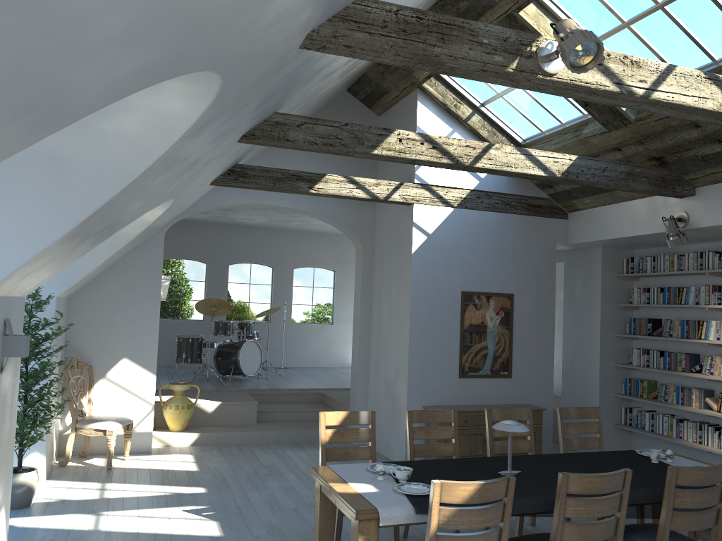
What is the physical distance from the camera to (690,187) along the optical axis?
629 cm

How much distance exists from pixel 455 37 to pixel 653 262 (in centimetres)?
584

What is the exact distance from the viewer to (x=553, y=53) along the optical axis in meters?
3.30

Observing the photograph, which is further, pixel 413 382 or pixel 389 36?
pixel 413 382

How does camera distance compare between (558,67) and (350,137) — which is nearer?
(558,67)

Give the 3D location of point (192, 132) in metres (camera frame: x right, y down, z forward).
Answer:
(-0.85, -0.70, 3.15)

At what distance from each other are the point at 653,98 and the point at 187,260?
10643mm

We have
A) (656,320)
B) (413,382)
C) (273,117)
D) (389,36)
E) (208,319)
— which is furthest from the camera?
(208,319)

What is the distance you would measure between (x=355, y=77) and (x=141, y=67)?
6.05 m

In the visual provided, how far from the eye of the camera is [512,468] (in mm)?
4399

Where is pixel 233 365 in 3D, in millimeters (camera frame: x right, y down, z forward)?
(-2159, 1609, 10609)

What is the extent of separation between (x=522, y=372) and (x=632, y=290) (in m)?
1.90

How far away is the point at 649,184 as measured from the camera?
20.0 ft

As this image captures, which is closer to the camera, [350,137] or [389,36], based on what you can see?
[389,36]

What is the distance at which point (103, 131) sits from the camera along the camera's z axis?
296 cm

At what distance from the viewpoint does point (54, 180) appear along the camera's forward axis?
3.11 meters

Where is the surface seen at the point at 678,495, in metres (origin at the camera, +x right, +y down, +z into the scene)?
(1.81, 1.28, 3.56)

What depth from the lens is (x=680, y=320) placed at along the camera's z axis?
296 inches

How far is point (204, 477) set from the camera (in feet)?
21.3

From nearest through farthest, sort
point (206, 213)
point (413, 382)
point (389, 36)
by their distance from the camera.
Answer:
1. point (389, 36)
2. point (413, 382)
3. point (206, 213)

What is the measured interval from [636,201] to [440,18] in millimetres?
4779

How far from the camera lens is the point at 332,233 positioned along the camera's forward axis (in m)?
13.8

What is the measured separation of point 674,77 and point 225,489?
204 inches
